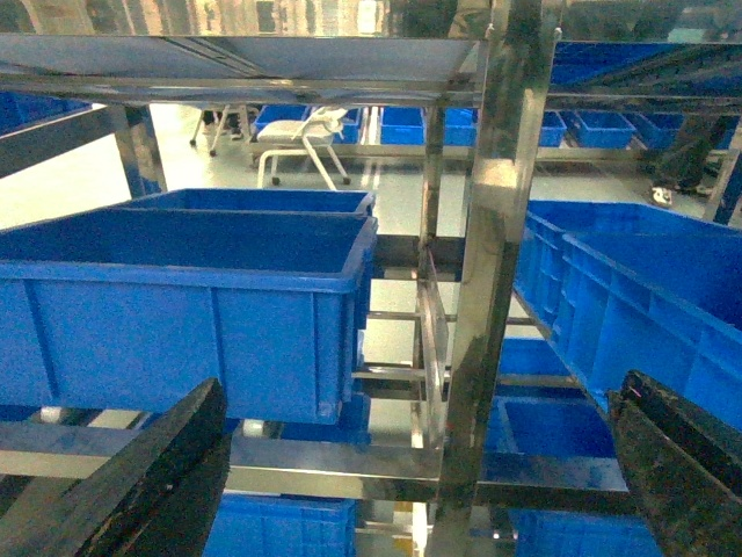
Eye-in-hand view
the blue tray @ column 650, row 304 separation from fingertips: 16.9 in.
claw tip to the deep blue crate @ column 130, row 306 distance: 17.5 in.
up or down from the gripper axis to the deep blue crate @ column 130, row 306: Down.
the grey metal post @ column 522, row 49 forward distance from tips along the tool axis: 8.6 in.
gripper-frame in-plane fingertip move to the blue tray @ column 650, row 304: Right 9.9 in; down 6.8 in.
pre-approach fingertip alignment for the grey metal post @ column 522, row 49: Right 2.8 in; up 2.0 in.
